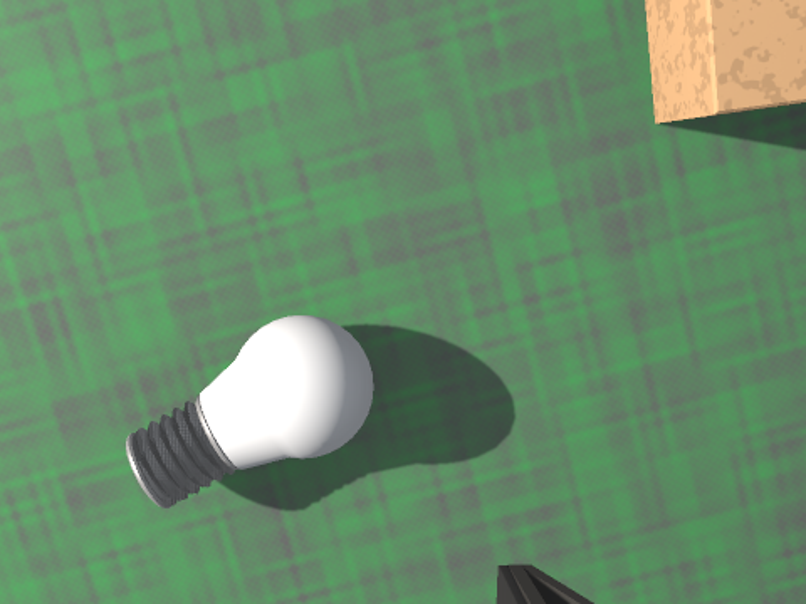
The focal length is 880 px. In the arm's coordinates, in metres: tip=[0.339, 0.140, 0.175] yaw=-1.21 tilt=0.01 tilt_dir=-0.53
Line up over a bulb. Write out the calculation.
Bulb: pixel (259, 410)
Spot straight below the gripper: (257, 410)
Offset right in the picture ≈ 0.001 m
Offset up in the picture ≈ 0.001 m
Picture right, in the arm's axes = (cos(yaw), sin(yaw)) = (cos(-1.21), sin(-1.21)) = (0.353, -0.936)
Picture up, in the arm's axes = (-sin(yaw), cos(yaw)) = (0.936, 0.353)
Move = offset right × picture right + offset up × picture up = 0.001 × (0.353, -0.936) + 0.001 × (0.936, 0.353) = (0.001, -0.001) m
Goal = tip + move = (0.339, 0.140) + (0.001, -0.001) = (0.340, 0.139) m
Distance to move = √(0.001² + (-0.001)²) = 0.001 m
Lined up before the move (within 0.02 m)? 0.001 < 0.02, so yes
